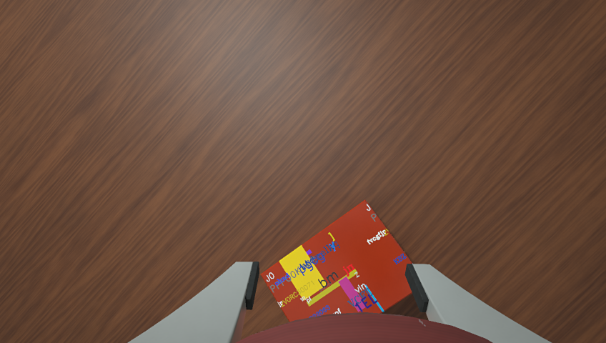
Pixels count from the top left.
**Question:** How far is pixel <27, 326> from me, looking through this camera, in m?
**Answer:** 0.302 metres

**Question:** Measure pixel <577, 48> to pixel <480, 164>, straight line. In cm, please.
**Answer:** 10.7 centimetres

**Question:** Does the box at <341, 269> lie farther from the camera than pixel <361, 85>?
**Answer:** nope

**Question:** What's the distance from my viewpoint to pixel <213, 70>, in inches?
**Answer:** 11.4 inches

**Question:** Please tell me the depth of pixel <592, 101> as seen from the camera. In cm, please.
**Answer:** 21.9 centimetres

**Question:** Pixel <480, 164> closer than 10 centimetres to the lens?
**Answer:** nope

